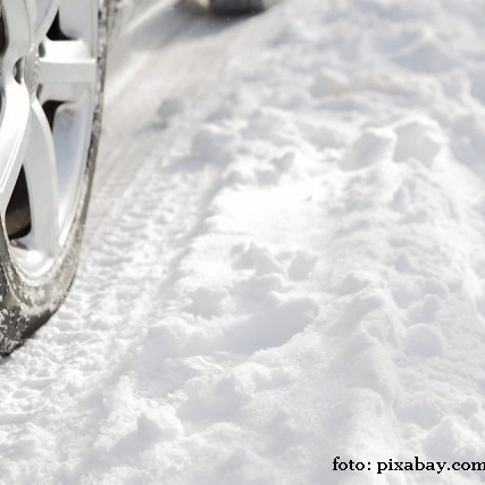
**hey which is further back, the spot at pixel 278,224 or the spot at pixel 340,308**
spot at pixel 278,224

**Tell me if the rim spoke @ 42,183 is nearer to the camera than 60 inches. Return a boolean.**
True

**Distance of the spot at pixel 351,275 from the lens in inches? No need to be exact.**
44

**the depth at the spot at pixel 316,287 in inches? No need to be exact.**
44

